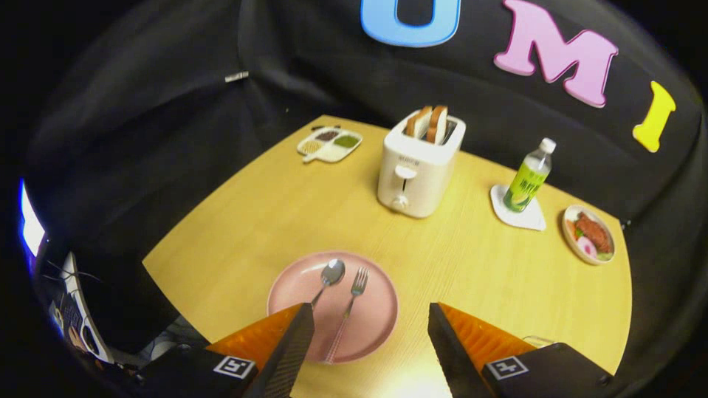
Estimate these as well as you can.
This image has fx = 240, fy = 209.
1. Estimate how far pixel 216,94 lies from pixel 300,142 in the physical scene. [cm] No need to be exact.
Looks like 47 centimeters.
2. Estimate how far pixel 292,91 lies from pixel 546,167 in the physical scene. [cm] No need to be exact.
Looks like 92 centimeters.
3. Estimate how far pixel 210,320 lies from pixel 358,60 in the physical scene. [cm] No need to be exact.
Looks like 89 centimeters.
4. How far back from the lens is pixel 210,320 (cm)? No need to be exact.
31 centimeters.
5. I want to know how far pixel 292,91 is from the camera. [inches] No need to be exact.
Pixel 292,91 sits about 35 inches away.
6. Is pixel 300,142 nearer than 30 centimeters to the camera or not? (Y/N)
N
